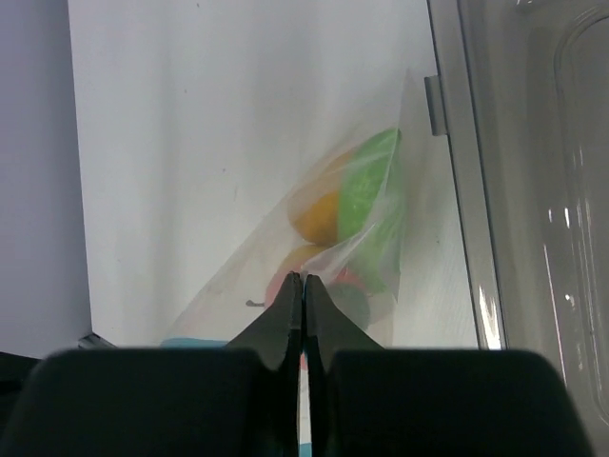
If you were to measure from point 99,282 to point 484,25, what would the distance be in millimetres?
652

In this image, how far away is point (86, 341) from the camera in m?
0.70

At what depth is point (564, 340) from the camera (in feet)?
0.93

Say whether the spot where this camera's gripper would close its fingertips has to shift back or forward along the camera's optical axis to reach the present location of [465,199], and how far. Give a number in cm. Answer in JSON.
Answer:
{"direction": "forward", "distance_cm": 6.8}

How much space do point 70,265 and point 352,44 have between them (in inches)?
24.48

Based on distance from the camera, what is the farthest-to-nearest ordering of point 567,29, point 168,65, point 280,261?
1. point 168,65
2. point 280,261
3. point 567,29

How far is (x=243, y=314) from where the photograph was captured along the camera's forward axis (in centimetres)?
45.6

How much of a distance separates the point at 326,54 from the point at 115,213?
0.41 metres

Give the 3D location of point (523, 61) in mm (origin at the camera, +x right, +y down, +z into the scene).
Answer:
(154, -122, 263)

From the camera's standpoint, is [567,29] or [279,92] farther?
[279,92]

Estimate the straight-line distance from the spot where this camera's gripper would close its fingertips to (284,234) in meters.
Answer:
0.26

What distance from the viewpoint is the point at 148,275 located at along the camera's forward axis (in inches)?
21.64

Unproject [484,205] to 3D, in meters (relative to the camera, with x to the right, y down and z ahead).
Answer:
(0.103, -0.016, 0.217)

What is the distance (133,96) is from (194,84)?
0.388 ft

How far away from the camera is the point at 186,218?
482mm

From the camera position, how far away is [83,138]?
1.887 ft

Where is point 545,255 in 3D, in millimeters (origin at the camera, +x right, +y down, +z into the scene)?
(179, 17, 279)

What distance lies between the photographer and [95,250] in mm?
619

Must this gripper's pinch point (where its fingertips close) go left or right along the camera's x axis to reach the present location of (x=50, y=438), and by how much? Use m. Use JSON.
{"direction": "left", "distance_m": 0.018}

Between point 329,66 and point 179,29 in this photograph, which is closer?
point 329,66

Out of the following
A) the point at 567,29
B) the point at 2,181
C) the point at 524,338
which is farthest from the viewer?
the point at 2,181

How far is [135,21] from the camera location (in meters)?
0.46

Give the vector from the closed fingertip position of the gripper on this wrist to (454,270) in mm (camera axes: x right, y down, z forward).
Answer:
(127, 13, 168)

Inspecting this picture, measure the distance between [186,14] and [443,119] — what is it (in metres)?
0.35

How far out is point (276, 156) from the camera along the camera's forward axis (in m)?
0.39

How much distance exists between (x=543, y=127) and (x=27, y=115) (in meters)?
0.67
